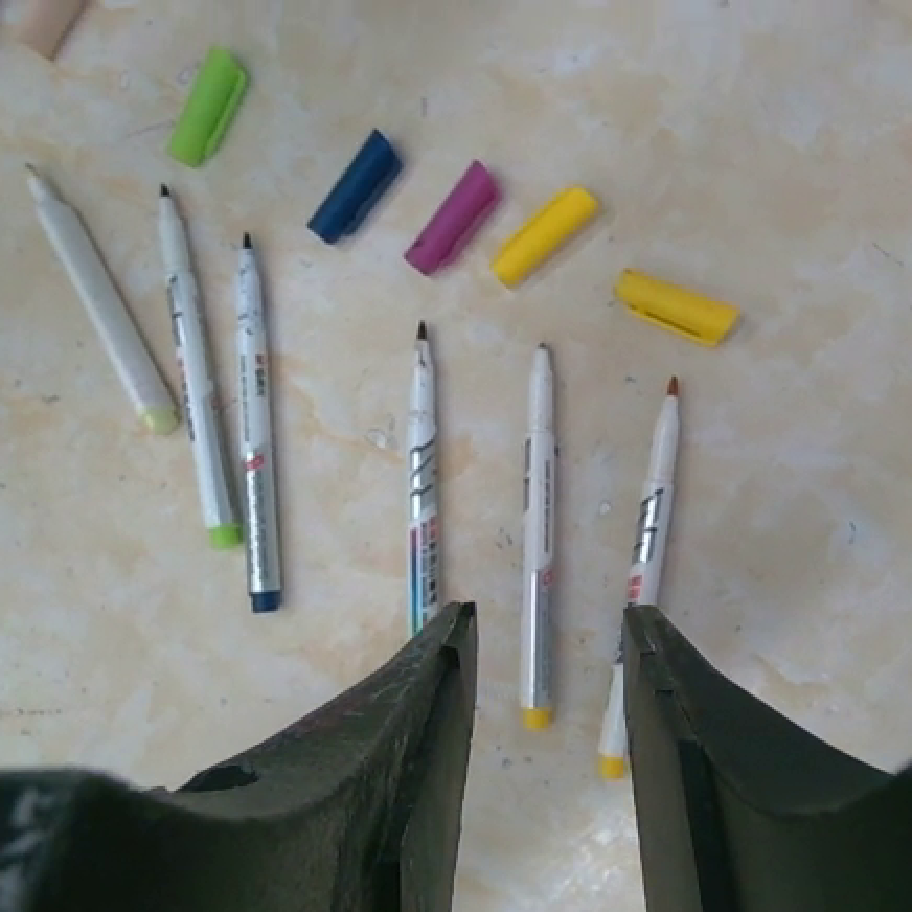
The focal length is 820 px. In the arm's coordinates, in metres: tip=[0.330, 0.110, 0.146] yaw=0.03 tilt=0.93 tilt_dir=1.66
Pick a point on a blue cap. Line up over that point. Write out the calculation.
Blue cap: at (375, 166)
Going straight down, the gripper lands at: (587, 587)
Gap right in the picture ≈ -0.073 m
Gap up in the picture ≈ 0.146 m
Picture right, in the arm's axes = (cos(yaw), sin(yaw)) = (cos(0.03), sin(0.03)) = (1.000, 0.030)
Picture up, in the arm's axes = (-sin(yaw), cos(yaw)) = (-0.030, 1.000)
Move = gap right * picture right + gap up * picture up = -0.073 * (1.000, 0.030) + 0.146 * (-0.030, 1.000) = (-0.077, 0.144) m
New position = tip + move = (0.330, 0.110) + (-0.077, 0.144) = (0.253, 0.254) m
Distance to move = sqrt((-0.077)^2 + 0.144^2) = 0.163 m
Lined up before moving (within 0.02 m)? 0.163 >= 0.02, so no
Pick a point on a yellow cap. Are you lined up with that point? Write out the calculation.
Yellow cap: at (672, 308)
Going straight down, the gripper lands at: (587, 587)
Gap right in the picture ≈ 0.029 m
Gap up in the picture ≈ 0.093 m
Picture right, in the arm's axes = (cos(yaw), sin(yaw)) = (cos(0.03), sin(0.03)) = (1.000, 0.030)
Picture up, in the arm's axes = (-sin(yaw), cos(yaw)) = (-0.030, 1.000)
Move = gap right * picture right + gap up * picture up = 0.029 * (1.000, 0.030) + 0.093 * (-0.030, 1.000) = (0.026, 0.094) m
New position = tip + move = (0.330, 0.110) + (0.026, 0.094) = (0.356, 0.204) m
Distance to move = sqrt(0.026^2 + 0.094^2) = 0.098 m
Lined up (within 0.02 m)? 0.098 >= 0.02, so no
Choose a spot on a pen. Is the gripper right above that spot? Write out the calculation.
Pen: at (185, 302)
Going straight down, the gripper lands at: (587, 587)
Gap right in the picture ≈ -0.143 m
Gap up in the picture ≈ 0.100 m
Picture right, in the arm's axes = (cos(yaw), sin(yaw)) = (cos(0.03), sin(0.03)) = (1.000, 0.030)
Picture up, in the arm's axes = (-sin(yaw), cos(yaw)) = (-0.030, 1.000)
Move = gap right * picture right + gap up * picture up = -0.143 * (1.000, 0.030) + 0.100 * (-0.030, 1.000) = (-0.146, 0.096) m
New position = tip + move = (0.330, 0.110) + (-0.146, 0.096) = (0.184, 0.206) m
Distance to move = sqrt((-0.146)^2 + 0.096^2) = 0.175 m
Lined up (within 0.02 m)? 0.175 >= 0.02, so no
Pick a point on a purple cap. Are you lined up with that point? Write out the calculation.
Purple cap: at (473, 197)
Going straight down, the gripper lands at: (587, 587)
Gap right in the picture ≈ -0.038 m
Gap up in the picture ≈ 0.133 m
Picture right, in the arm's axes = (cos(yaw), sin(yaw)) = (cos(0.03), sin(0.03)) = (1.000, 0.030)
Picture up, in the arm's axes = (-sin(yaw), cos(yaw)) = (-0.030, 1.000)
Move = gap right * picture right + gap up * picture up = -0.038 * (1.000, 0.030) + 0.133 * (-0.030, 1.000) = (-0.042, 0.132) m
New position = tip + move = (0.330, 0.110) + (-0.042, 0.132) = (0.288, 0.242) m
Distance to move = sqrt((-0.042)^2 + 0.132^2) = 0.139 m
Lined up (within 0.02 m)? 0.139 >= 0.02, so no
